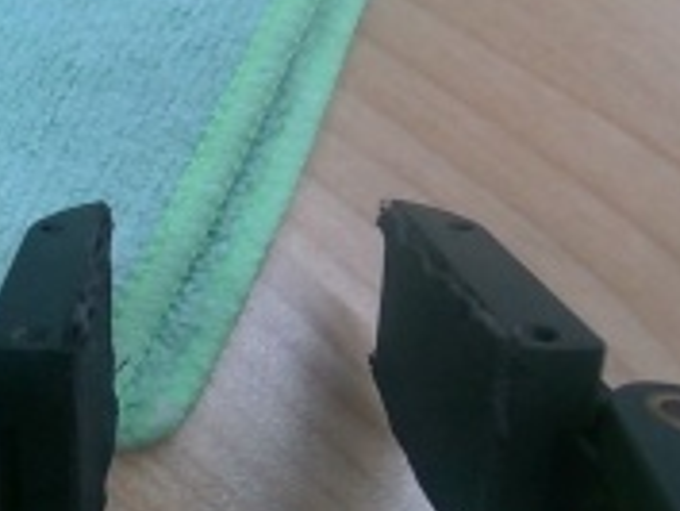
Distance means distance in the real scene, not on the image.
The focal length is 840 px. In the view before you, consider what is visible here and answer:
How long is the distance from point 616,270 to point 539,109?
2.9cm

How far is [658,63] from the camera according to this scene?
152mm

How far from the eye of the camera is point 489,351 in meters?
0.075

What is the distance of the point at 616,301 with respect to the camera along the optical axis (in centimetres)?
13.5

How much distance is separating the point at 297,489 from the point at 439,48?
0.250 feet

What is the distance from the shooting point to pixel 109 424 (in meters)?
0.085

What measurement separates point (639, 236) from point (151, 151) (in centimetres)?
7.6

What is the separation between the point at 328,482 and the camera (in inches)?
4.56

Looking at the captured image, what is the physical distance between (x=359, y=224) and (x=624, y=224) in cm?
4.1

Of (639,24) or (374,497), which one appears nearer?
(374,497)

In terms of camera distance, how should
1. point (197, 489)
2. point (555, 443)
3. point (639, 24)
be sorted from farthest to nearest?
point (639, 24), point (197, 489), point (555, 443)

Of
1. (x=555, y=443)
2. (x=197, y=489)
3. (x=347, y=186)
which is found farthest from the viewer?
(x=347, y=186)

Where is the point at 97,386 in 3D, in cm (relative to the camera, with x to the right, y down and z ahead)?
(-2.3, 1.3, 7.8)

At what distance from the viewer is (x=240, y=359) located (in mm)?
119

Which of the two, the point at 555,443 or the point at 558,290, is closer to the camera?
the point at 555,443

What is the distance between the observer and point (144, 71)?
13.0 centimetres

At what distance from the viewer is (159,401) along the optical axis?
0.112 metres

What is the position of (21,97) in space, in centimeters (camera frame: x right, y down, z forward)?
(-4.8, -2.4, 12.0)

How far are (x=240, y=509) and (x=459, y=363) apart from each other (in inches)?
1.82

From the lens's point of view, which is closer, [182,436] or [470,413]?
[470,413]

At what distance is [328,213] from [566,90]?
1.86 inches

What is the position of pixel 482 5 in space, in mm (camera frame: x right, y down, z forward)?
(24, -43, 150)

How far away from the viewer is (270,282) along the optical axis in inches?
4.89
